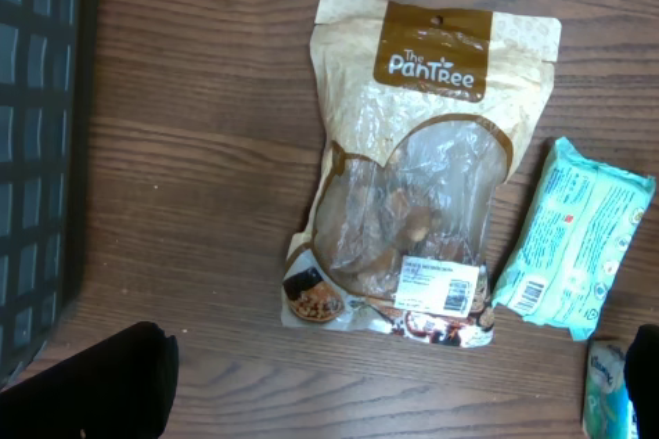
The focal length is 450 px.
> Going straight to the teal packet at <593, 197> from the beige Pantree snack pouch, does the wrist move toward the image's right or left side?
right
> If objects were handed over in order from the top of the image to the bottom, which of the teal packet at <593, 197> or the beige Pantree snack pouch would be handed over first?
the beige Pantree snack pouch
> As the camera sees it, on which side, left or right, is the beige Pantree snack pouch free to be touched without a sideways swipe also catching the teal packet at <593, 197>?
left
